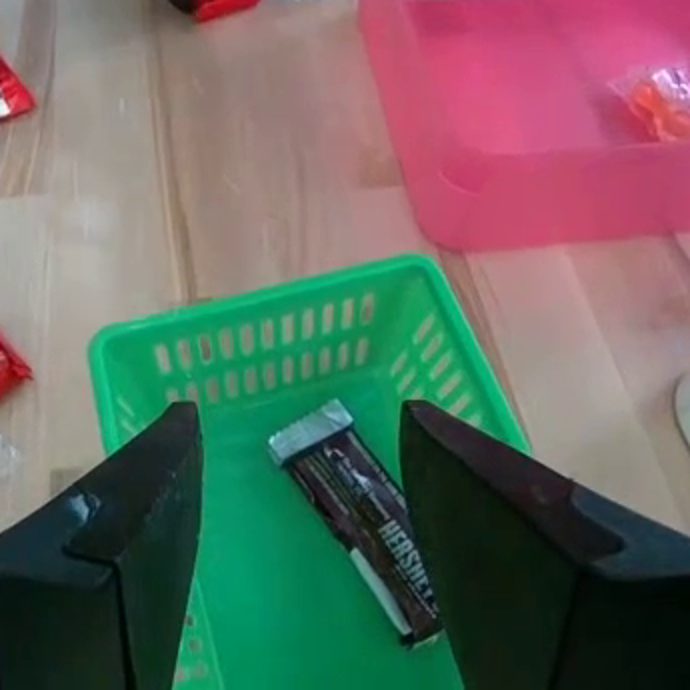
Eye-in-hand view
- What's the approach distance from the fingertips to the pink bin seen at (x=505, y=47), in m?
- Roughly 0.276 m ahead of the tips.
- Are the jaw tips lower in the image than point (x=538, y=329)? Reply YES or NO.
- YES.
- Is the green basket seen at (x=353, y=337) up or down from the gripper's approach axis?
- For pointing at the green basket seen at (x=353, y=337), the required vertical shift in the gripper's frame is down.
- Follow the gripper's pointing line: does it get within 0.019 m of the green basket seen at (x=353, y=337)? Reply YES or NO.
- NO
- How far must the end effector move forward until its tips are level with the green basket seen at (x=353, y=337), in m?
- Looks like 0.118 m.
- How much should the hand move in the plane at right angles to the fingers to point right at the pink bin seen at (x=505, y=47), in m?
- Needs 0.120 m right and 0.074 m up to point at the pink bin seen at (x=505, y=47).
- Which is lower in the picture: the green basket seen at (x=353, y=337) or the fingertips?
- The fingertips are lower in the picture.
